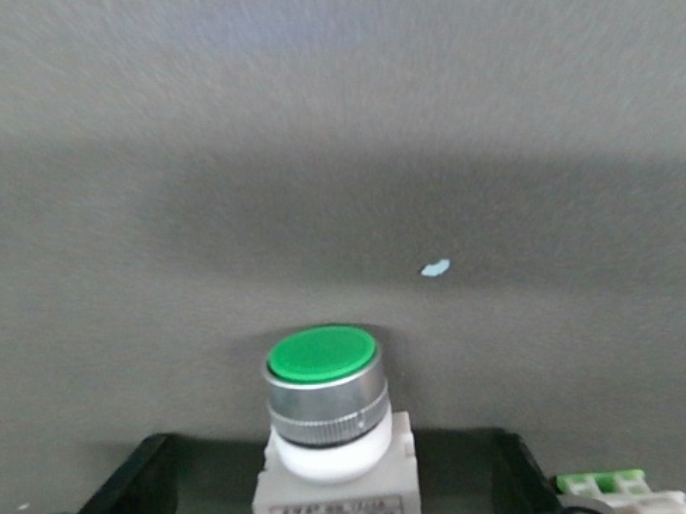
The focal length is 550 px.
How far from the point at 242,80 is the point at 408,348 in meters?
0.07

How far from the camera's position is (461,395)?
140mm

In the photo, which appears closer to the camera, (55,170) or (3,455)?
(55,170)

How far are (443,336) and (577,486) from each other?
57mm

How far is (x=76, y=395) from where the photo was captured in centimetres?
14.3

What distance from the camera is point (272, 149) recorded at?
0.12m

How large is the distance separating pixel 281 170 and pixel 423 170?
3.2cm

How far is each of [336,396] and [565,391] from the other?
2.60 inches

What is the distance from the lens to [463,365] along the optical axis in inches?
5.41

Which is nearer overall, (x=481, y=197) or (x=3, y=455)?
(x=481, y=197)

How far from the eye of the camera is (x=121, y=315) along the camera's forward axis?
0.446ft

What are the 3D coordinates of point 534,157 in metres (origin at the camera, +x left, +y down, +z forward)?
(-0.043, -0.022, 0.121)

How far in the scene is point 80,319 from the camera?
13.7cm

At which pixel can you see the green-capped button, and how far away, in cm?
[326, 450], 11.4 cm

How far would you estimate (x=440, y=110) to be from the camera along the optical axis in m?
0.12

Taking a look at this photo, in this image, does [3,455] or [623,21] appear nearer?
[623,21]

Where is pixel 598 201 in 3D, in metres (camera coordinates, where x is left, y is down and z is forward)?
(-0.059, -0.013, 0.124)

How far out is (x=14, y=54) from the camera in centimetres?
11.8
